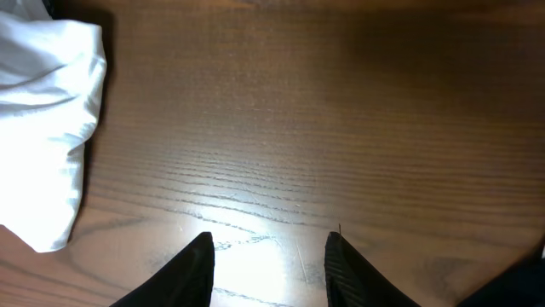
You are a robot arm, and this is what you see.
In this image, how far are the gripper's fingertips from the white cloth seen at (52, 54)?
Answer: 233 mm
